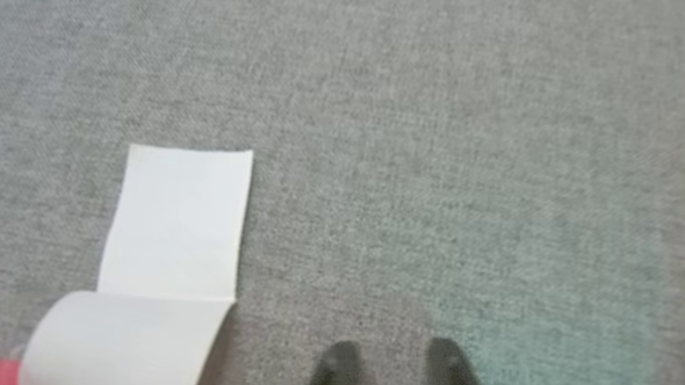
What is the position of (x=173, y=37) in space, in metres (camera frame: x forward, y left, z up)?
(0.148, 0.040, 0.036)

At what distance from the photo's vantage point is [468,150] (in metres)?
0.125

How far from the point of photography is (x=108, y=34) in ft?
0.491

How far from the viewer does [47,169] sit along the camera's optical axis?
4.92 inches

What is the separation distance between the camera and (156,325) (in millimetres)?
99

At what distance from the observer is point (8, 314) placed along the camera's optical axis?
0.106 meters

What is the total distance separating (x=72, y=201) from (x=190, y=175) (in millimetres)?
24

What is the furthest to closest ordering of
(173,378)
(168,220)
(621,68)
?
1. (621,68)
2. (168,220)
3. (173,378)

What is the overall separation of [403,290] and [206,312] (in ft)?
0.119

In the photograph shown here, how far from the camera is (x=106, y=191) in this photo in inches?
4.77

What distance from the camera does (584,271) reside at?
107 millimetres

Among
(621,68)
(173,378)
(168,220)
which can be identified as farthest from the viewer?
(621,68)

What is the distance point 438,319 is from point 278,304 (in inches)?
1.17

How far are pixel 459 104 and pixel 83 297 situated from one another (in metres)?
0.087

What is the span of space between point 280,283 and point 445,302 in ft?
0.102

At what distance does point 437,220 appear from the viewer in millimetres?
115

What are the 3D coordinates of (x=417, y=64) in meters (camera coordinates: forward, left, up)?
(0.141, -0.018, 0.029)

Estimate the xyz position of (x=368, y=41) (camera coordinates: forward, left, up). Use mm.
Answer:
(146, -7, 35)

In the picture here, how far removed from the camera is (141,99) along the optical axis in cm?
13.6

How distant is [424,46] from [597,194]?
0.180ft

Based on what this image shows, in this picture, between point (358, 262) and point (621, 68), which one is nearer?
point (358, 262)

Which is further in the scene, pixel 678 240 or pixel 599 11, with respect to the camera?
pixel 599 11

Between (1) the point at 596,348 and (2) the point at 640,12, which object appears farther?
(2) the point at 640,12
